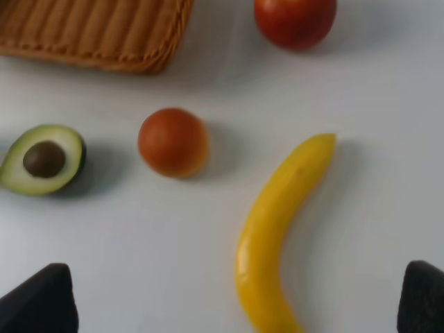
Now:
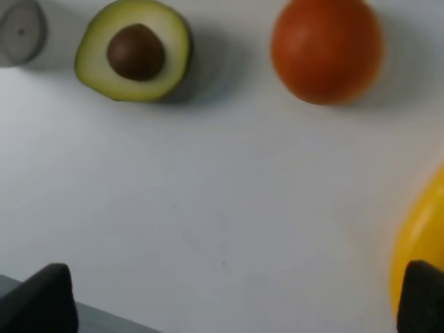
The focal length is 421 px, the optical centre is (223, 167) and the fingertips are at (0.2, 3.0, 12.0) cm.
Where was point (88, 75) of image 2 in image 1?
[9, 180]
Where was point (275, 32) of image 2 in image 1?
[139, 135]
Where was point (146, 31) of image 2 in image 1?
[52, 143]
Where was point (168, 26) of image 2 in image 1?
[68, 139]
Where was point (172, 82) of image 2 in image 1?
[70, 176]
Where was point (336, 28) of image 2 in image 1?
[173, 124]
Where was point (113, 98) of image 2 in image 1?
[26, 194]
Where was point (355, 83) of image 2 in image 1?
[191, 158]
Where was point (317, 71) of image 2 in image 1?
[165, 151]
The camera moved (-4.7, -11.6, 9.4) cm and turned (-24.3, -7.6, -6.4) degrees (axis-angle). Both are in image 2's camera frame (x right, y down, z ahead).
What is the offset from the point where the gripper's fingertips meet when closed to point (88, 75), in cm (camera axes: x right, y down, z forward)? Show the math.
In image 1: (9, 180)
Lens distortion: small
With the camera's turn undone = (9, 180) rotated by (24.3, 7.6, 6.4) degrees = (70, -25)
Disparity in y = -25 - 75 = -100 px
Pixels from centre = -25 - 167 = -192 px
Depth = (focal length · move down - pixels from centre · move ahead) / disparity = (421 · (-11.6) - (-192) · 9.4) / (-100) = (-4883.6 - (-1804.8)) / (-100) = -3078.8 / (-100) = 30.8 cm
Right of the camera = (x - centre x) · depth / focal length = (88 - 223) · 30.8 / 421 = -9.9 cm
Down from the camera = (y - centre y) · depth / focal length = (75 - 167) · 30.8 / 421 = -6.7 cm
Offset = (right, down, depth) - fingertips = (-9.9, -6.7, 30.8) - (0.2, 3.0, 12.0) = (-10.1, -9.7, 18.8) cm
Would closing now pinch that exact spot? no
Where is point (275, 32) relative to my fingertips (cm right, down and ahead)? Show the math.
In image 1: (139, 135)
Lens distortion: small
With the camera's turn undone = (139, 135) rotated by (24.3, 7.6, 6.4) degrees = (205, -68)
Disparity in y = -68 - 32 = -100 px
Pixels from centre = -68 - 167 = -235 px
Depth = (focal length · move down - pixels from centre · move ahead) / disparity = (421 · (-11.6) - (-235) · 9.4) / (-100) = (-4883.6 - (-2209)) / (-100) = -2674.6 / (-100) = 26.7 cm
Right of the camera = (x - centre x) · depth / focal length = (275 - 223) · 26.7 / 421 = 3.3 cm
Down from the camera = (y - centre y) · depth / focal length = (32 - 167) · 26.7 / 421 = -8.6 cm
Offset = (right, down, depth) - fingertips = (3.3, -8.6, 26.7) - (0.2, 3.0, 12.0) = (3.1, -11.6, 14.7) cm
Would closing now pinch that exact spot? no
